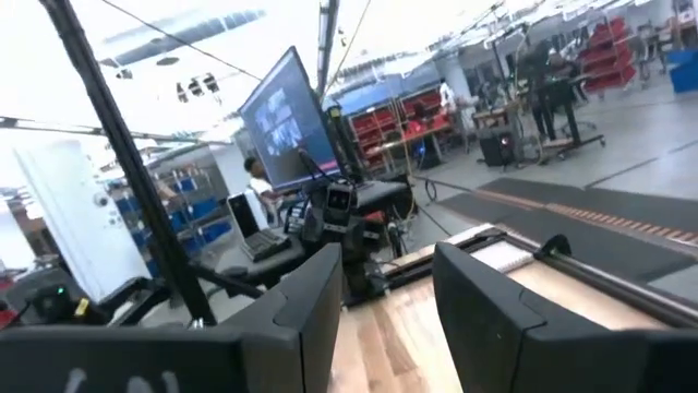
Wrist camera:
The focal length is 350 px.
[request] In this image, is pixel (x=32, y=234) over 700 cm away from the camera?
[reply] No
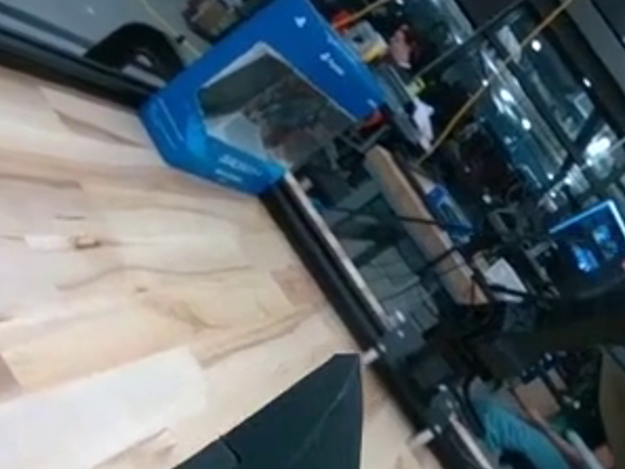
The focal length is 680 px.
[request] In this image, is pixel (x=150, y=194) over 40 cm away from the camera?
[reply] Yes
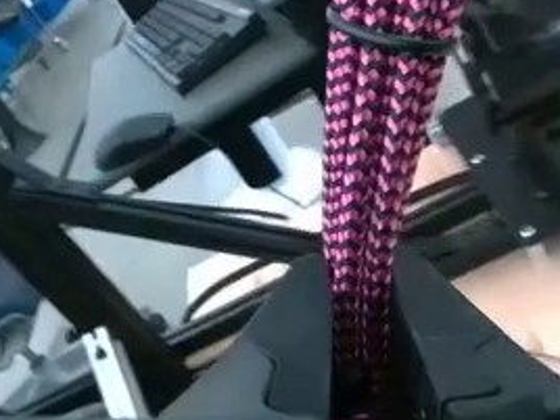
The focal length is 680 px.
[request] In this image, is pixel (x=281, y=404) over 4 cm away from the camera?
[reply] Yes
